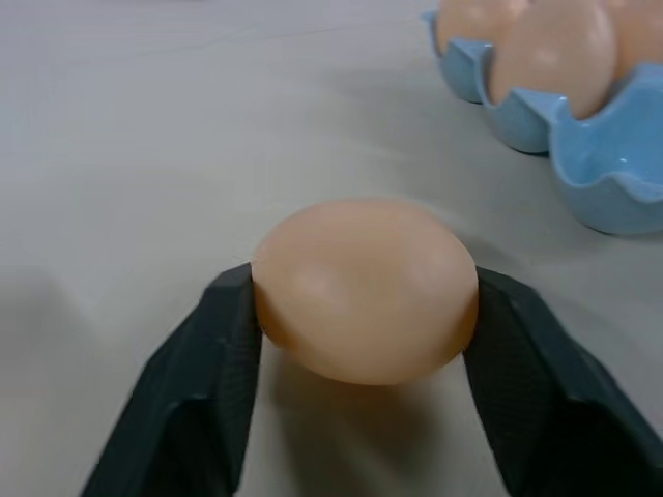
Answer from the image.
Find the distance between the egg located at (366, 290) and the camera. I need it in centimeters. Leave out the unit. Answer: 7.9
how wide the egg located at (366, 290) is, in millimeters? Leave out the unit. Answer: 46
